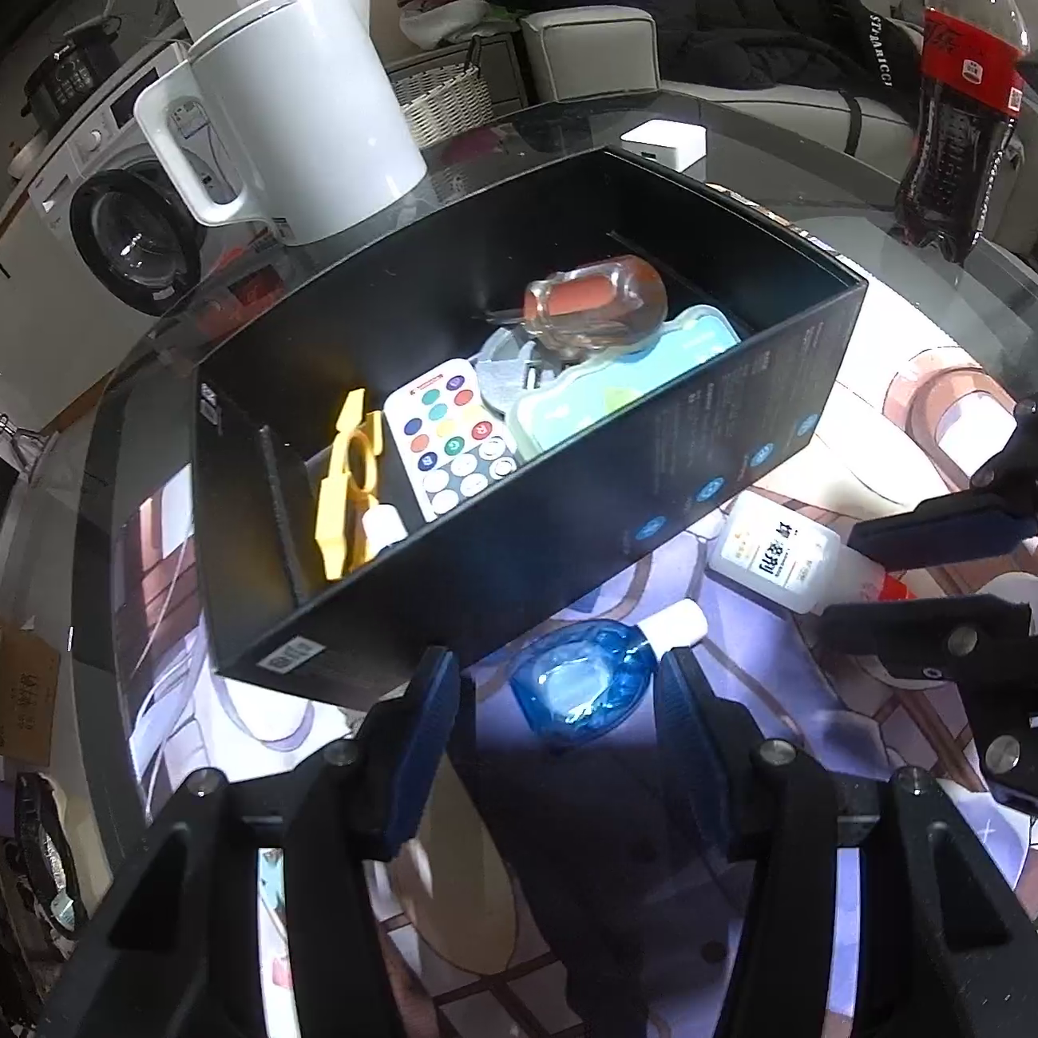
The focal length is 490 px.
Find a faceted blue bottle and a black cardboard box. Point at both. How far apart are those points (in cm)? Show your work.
Faceted blue bottle: pixel (581, 691), depth ≈ 11.4 cm
Black cardboard box: pixel (641, 494), depth ≈ 11.5 cm
Offset in the image plane ≈ 5.0 cm
Depth offset = 11.5 - 11.4 = 0.1 cm
Total distance = √(offset in the image plane² + depth offset²) = √(5.0² + 0.1²) = 5.0 cm
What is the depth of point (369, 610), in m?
0.09
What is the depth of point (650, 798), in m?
0.12
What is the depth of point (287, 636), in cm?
8.1
